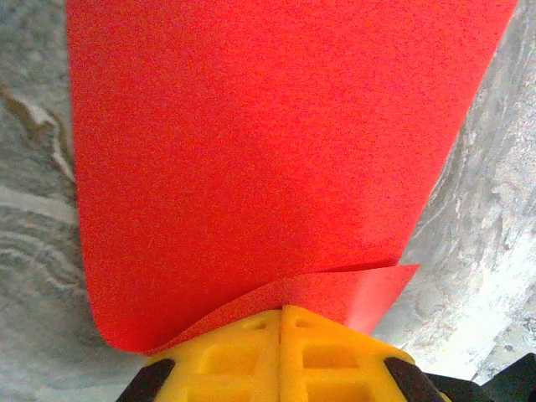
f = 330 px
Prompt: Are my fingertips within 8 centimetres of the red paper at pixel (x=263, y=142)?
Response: Yes.

